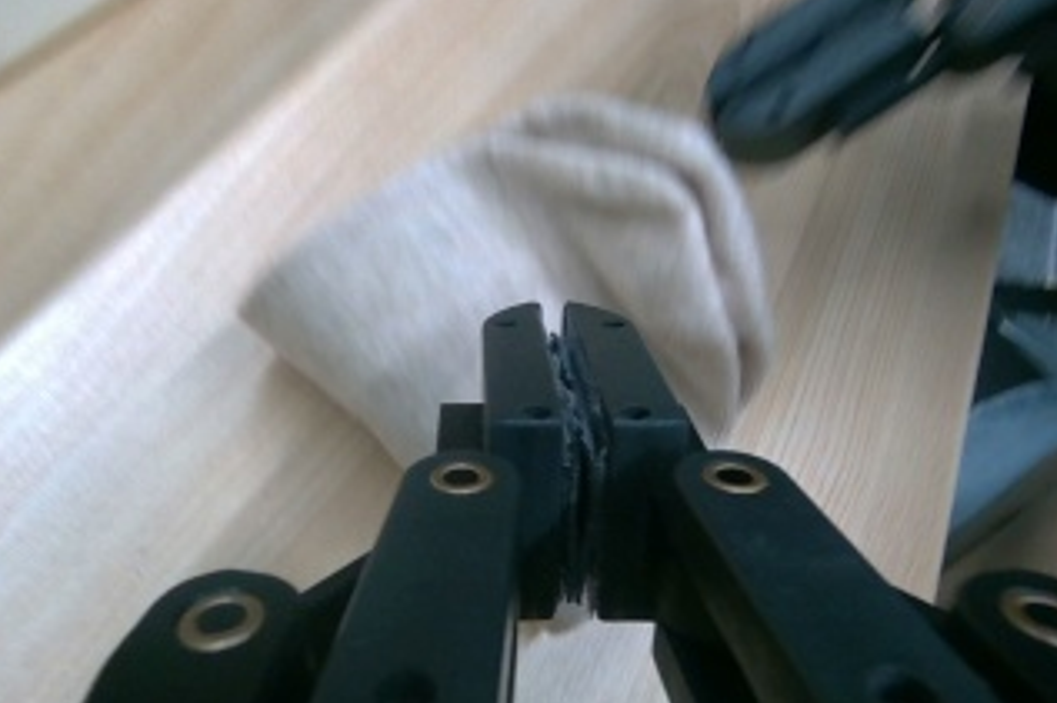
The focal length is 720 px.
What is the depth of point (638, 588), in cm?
7.7
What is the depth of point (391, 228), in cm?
11.2
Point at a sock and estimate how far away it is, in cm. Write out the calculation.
Pixel: (545, 228)
Edge pixels: (240, 304), (758, 255)
Span in the image = sqrt((758 - 240)**2 + (304 - 255)**2) = 520 px
Real span ~ 8.6 cm
Distance = focal length * real span / span in the image = 720 * 8.6 / 520 = 11.9 cm
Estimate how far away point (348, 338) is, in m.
0.114
